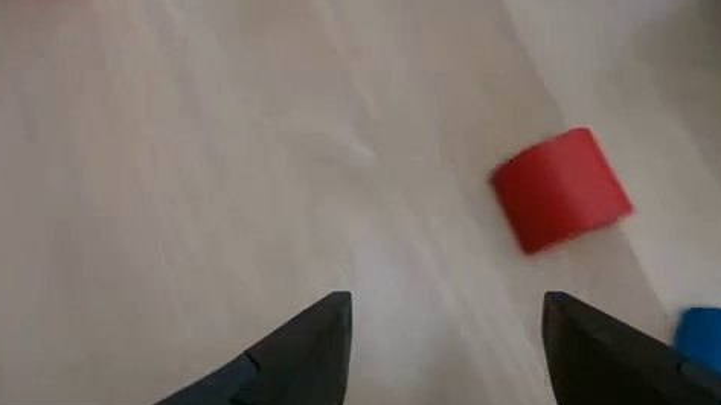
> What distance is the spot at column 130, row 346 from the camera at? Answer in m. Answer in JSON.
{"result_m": 0.130}
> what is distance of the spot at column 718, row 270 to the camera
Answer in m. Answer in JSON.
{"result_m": 0.156}
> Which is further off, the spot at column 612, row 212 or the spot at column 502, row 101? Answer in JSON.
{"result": "spot at column 502, row 101"}
